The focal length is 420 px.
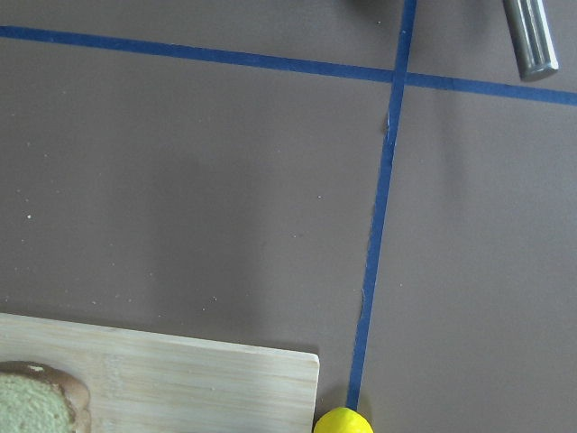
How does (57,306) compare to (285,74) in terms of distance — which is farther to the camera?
(57,306)

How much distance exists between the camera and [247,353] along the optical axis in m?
0.348

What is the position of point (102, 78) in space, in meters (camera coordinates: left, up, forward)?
(0.156, 0.114, 0.347)

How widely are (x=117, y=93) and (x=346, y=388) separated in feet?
1.037

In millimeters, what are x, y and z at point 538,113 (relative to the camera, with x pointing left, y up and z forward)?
(-202, 83, 337)

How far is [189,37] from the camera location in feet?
1.121

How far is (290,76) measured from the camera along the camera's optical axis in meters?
0.341

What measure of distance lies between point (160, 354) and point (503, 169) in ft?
1.059

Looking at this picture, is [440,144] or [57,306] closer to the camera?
[440,144]

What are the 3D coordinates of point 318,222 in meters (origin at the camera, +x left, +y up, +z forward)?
(-0.024, -0.006, 0.349)

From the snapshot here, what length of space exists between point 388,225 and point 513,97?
0.470 feet

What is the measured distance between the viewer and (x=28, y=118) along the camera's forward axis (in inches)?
13.89

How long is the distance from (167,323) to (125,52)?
230 millimetres

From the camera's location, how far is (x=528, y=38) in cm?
22.7

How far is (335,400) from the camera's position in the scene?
0.359 metres

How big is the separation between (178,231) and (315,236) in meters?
0.116

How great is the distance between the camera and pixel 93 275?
0.360 m

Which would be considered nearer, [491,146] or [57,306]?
[491,146]

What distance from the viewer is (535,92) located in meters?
0.335

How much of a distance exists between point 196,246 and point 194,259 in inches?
0.44

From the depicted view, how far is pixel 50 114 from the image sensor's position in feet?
1.154
